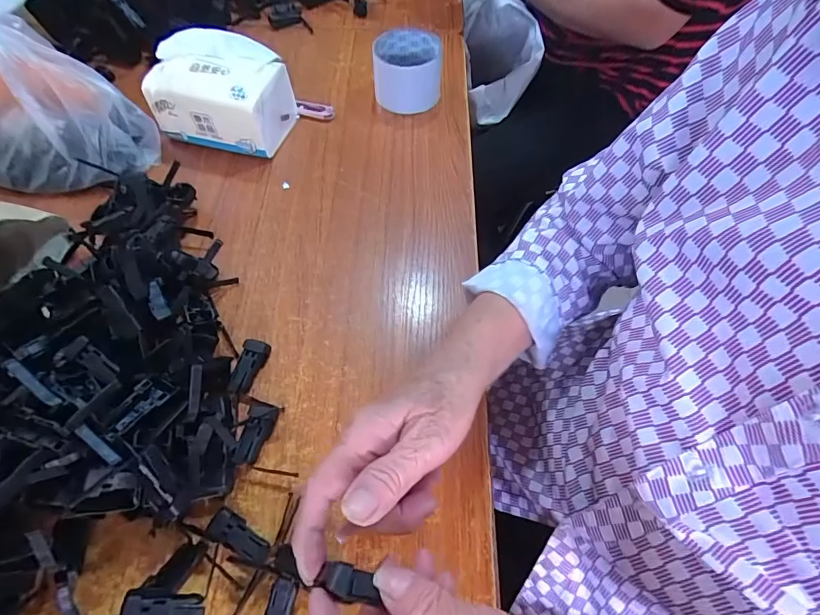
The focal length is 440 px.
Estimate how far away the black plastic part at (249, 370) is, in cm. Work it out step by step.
Edge pixels: (260, 340), (238, 395)
True size ≈ 5.0 cm
Apparent size = √((260 - 238)² + (395 - 340)²) = 59 px
Distance = focal length × true size / apparent size = 440 × 5.0 / 59 = 37.3 cm
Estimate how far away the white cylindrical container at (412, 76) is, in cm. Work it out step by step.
Edge pixels: (407, 27), (407, 115)
True size ≈ 10.9 cm
Apparent size = 115 - 27 = 88 px
Distance = focal length × true size / apparent size = 440 × 10.9 / 88 = 54.5 cm
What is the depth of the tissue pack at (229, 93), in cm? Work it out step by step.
Edge pixels: (141, 90), (293, 90)
True size ≈ 17.3 cm
Apparent size = 293 - 141 = 152 px
Distance = focal length × true size / apparent size = 440 × 17.3 / 152 = 50.1 cm
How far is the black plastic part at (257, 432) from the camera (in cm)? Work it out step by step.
Edge pixels: (266, 403), (244, 464)
True size ≈ 5.1 cm
Apparent size = √((266 - 244)² + (464 - 403)²) = 65 px
Distance = focal length × true size / apparent size = 440 × 5.1 / 65 = 34.5 cm
